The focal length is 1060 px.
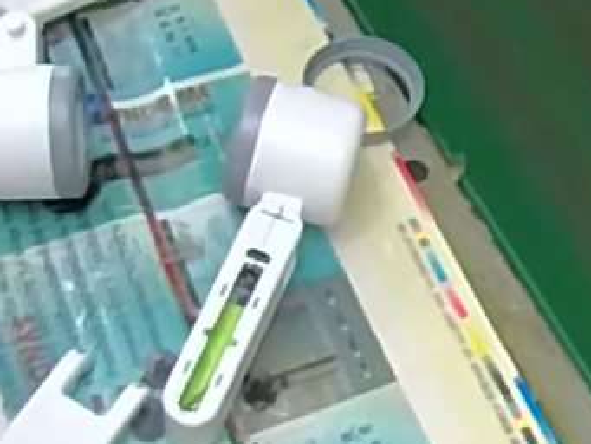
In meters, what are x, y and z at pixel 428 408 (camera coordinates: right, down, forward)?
(0.057, 0.080, 0.454)

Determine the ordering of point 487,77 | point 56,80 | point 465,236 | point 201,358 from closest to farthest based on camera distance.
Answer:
point 201,358 → point 56,80 → point 465,236 → point 487,77

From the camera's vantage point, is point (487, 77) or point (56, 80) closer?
point (56, 80)

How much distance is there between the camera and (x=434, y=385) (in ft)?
1.507

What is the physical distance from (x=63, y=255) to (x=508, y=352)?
0.203m

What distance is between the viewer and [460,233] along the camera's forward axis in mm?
506

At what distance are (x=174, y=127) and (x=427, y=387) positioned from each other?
17.6 cm

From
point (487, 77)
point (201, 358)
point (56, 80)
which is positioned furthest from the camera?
point (487, 77)

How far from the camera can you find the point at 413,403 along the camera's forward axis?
0.456m

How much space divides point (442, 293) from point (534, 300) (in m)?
0.045

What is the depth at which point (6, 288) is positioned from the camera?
465 millimetres

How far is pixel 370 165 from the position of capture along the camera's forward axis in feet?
1.680

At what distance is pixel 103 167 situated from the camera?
497 mm

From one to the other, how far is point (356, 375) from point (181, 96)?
0.168 m

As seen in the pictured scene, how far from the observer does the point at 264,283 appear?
43.0 cm

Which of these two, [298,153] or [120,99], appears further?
[120,99]

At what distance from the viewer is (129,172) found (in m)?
0.503

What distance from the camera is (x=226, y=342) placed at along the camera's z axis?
41.7cm

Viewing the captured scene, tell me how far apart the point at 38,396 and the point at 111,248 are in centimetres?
8.1

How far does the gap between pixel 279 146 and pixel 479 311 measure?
11.7cm

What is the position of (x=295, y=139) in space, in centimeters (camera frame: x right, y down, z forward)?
(0.0, -3.6, 46.3)

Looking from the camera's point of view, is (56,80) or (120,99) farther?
(120,99)

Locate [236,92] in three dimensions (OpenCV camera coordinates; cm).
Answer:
(-2.9, -6.4, 52.8)
